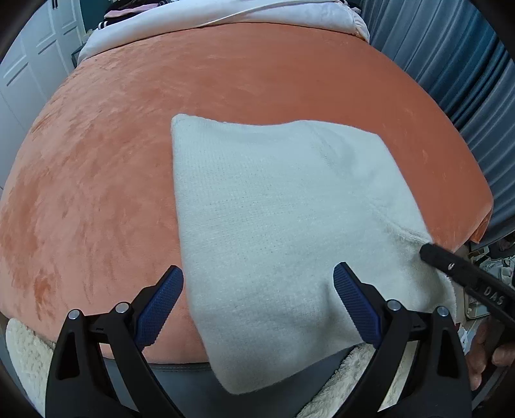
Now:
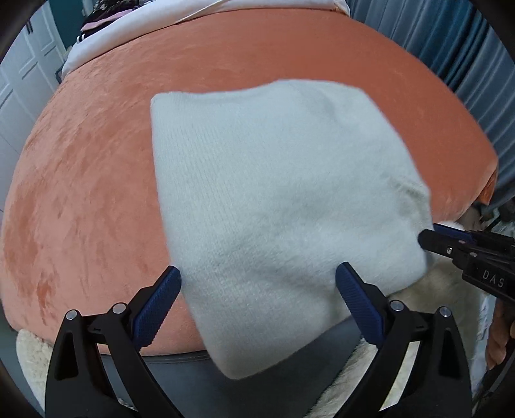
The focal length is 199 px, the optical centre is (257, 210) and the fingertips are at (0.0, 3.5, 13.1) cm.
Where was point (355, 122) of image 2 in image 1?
[367, 170]
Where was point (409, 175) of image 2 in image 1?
[410, 222]
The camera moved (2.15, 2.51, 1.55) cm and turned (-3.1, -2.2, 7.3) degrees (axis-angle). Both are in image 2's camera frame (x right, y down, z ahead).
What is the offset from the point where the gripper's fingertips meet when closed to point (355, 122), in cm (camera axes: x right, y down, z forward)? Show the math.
Same point in image 1: (367, 170)
Lens distortion: too large to triangulate
Estimated depth ~ 17.2 cm
Right of the camera ~ 10.1 cm
Down from the camera ~ -9.0 cm
From the fingertips = (right, down, depth) - fingertips = (10.1, -9.0, 17.2) - (0.0, 3.5, 13.1) = (10.1, -12.5, 4.1) cm
Would closing now pinch that exact spot? no
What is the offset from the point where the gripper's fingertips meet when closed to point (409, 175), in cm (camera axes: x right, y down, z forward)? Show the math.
Same point in image 1: (410, 222)
Lens distortion: too large to triangulate
Estimated depth ~ 14.9 cm
Right of the camera ~ 14.8 cm
Down from the camera ~ -3.3 cm
From the fingertips = (right, down, depth) - fingertips = (14.8, -3.3, 14.9) - (0.0, 3.5, 13.1) = (14.8, -6.8, 1.8) cm
Would closing now pinch that exact spot? no
